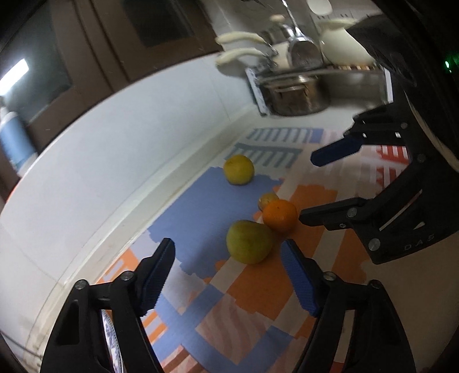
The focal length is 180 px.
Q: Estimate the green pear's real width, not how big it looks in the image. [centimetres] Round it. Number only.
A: 5
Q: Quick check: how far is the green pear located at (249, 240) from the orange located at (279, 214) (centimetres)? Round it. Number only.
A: 5
